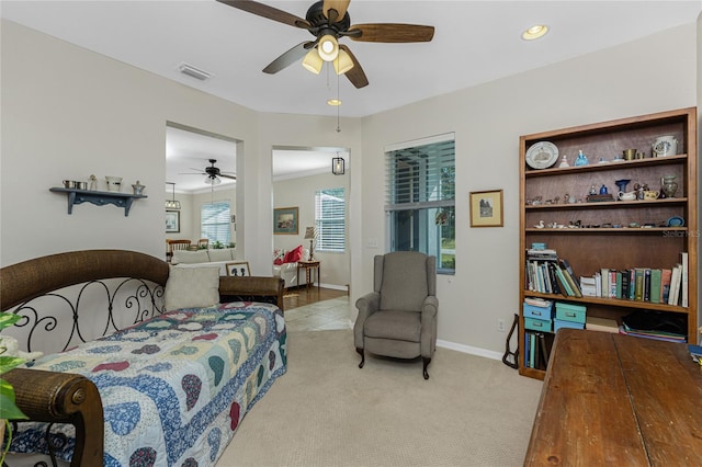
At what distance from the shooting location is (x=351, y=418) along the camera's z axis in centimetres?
204

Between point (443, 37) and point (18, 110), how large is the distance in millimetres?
3089

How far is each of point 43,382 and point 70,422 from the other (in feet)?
0.52

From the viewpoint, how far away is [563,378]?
1022 millimetres

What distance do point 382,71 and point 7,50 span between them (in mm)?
2743

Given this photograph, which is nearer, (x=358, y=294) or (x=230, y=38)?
(x=230, y=38)

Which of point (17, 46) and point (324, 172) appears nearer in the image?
point (17, 46)

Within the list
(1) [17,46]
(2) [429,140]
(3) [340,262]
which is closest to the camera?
(1) [17,46]

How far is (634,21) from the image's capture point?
216cm

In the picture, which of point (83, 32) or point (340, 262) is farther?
point (340, 262)

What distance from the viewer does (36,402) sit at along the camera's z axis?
93 centimetres

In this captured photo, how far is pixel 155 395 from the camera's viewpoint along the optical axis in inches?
52.1

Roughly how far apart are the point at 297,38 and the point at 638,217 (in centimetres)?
298

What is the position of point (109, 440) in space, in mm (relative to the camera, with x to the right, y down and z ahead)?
(-894, 764, 1128)

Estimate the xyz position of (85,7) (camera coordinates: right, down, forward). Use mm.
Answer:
(-1754, -1493, 2012)

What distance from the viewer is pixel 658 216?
231cm

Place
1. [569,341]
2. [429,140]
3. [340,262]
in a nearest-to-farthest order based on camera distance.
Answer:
[569,341]
[429,140]
[340,262]

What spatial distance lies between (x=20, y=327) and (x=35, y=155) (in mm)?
1212

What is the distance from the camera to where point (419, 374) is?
267 centimetres

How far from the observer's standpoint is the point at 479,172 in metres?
3.08

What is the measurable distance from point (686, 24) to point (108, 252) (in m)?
4.54

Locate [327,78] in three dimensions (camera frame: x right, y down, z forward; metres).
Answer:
(-0.22, -1.48, 2.90)

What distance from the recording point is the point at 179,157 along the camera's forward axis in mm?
5879
